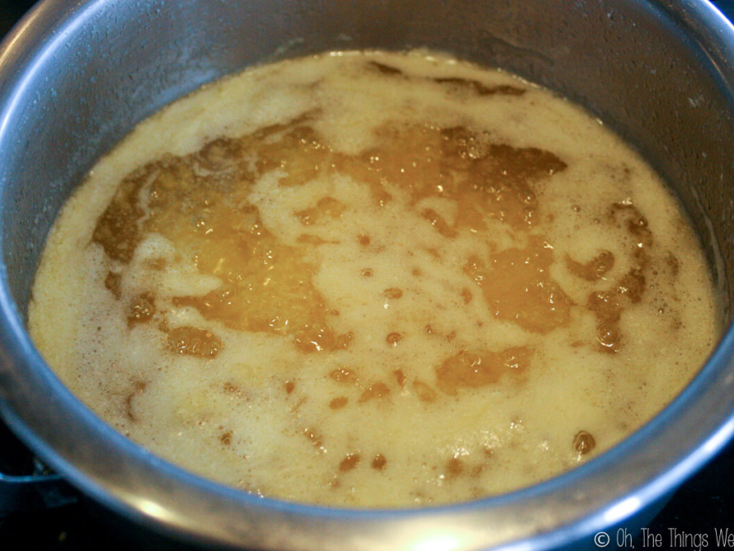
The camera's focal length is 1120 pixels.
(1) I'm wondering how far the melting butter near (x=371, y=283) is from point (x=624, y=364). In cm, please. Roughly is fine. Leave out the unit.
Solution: 7
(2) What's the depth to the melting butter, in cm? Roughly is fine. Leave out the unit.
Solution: 28
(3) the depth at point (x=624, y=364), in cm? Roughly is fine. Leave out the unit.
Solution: 27
